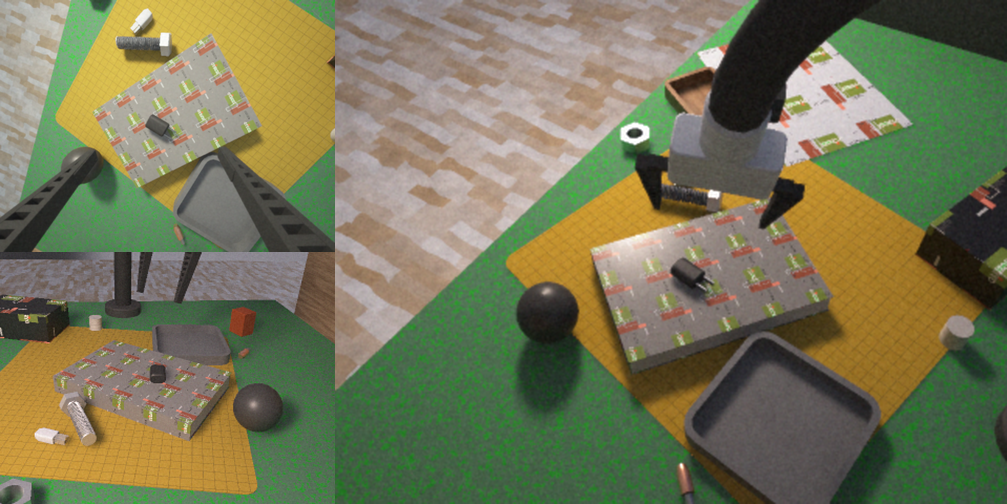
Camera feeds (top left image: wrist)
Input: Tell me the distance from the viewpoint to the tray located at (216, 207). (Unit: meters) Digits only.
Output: 0.256
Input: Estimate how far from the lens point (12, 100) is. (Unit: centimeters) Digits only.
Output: 116.6
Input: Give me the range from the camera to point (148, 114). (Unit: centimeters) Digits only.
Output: 22.8
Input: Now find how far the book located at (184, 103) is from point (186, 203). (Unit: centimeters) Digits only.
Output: 19.3
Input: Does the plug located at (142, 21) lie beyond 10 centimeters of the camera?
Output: Yes
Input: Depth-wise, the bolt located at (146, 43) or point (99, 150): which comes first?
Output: bolt located at (146, 43)
